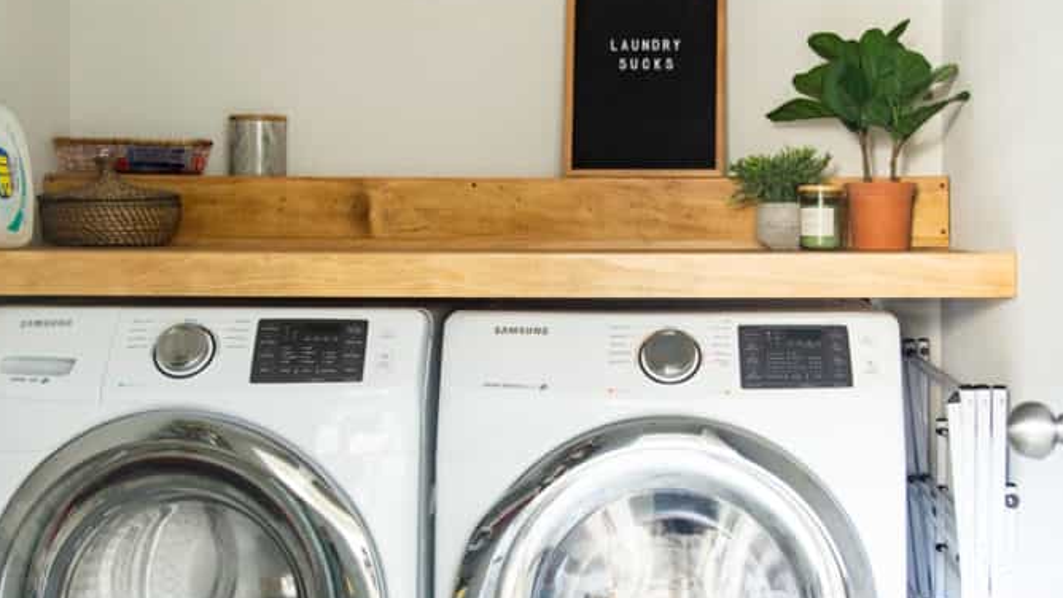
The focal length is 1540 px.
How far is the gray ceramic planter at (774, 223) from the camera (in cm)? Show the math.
Opposite edges: (777, 201), (777, 251)
Actual size ≈ 8.1 cm
Size in the image = 251 - 201 = 50 px
Depth = focal length * actual size / size in the image = 1540 * 8.1 / 50 = 249.5 cm
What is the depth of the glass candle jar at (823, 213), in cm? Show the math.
Opposite edges: (821, 183), (821, 250)
Actual size ≈ 10.8 cm
Size in the image = 250 - 183 = 67 px
Depth = focal length * actual size / size in the image = 1540 * 10.8 / 67 = 248.2 cm
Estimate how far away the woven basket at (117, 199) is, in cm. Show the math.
Opposite edges: (37, 203), (182, 203)
Actual size ≈ 22.2 cm
Size in the image = 182 - 37 = 145 px
Depth = focal length * actual size / size in the image = 1540 * 22.2 / 145 = 235.8 cm
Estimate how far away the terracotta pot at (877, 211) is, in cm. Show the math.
Opposite edges: (881, 178), (881, 252)
Actual size ≈ 11.8 cm
Size in the image = 252 - 178 = 74 px
Depth = focal length * actual size / size in the image = 1540 * 11.8 / 74 = 245.6 cm
